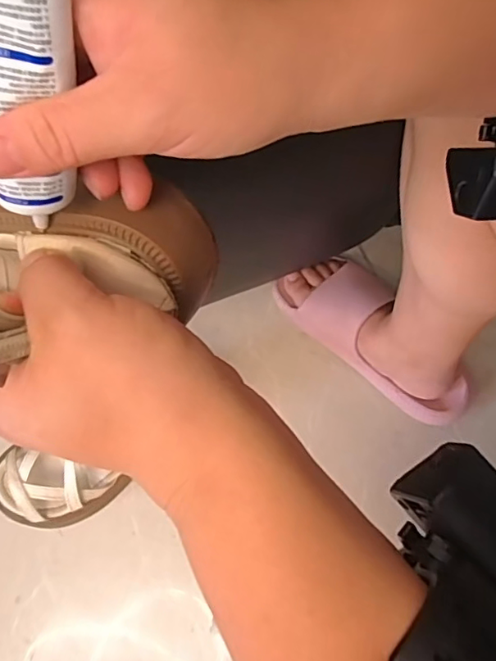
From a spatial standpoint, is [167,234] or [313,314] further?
[313,314]

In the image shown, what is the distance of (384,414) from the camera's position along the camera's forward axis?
0.653 meters

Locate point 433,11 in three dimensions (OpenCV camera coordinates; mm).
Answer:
(55, -96, 150)

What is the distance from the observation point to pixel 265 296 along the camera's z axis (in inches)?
26.29

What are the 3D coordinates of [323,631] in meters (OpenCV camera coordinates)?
(0.018, 0.075, 0.148)

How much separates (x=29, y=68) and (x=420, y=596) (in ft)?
0.615

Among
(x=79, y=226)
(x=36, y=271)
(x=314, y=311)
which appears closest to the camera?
(x=36, y=271)

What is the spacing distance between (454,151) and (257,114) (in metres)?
0.125

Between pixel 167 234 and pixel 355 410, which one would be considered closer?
pixel 167 234

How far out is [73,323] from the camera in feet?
0.510

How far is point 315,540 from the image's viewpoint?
15.4 centimetres

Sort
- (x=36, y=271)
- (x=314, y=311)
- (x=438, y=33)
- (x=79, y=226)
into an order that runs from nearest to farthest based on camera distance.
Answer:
(x=438, y=33), (x=36, y=271), (x=79, y=226), (x=314, y=311)

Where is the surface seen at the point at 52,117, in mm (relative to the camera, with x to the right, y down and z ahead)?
(-57, -63, 141)

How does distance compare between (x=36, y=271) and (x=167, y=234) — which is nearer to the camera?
(x=36, y=271)

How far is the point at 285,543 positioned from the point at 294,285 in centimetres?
51.4

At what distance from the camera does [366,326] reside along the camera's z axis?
1.918 ft

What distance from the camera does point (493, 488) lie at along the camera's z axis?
0.198 metres

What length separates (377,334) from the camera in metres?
0.572

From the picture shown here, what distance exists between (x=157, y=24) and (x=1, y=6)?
42mm

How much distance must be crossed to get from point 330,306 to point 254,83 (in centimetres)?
47.6

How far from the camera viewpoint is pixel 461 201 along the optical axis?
233mm

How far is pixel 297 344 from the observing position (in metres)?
0.668

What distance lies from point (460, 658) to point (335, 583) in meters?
0.035
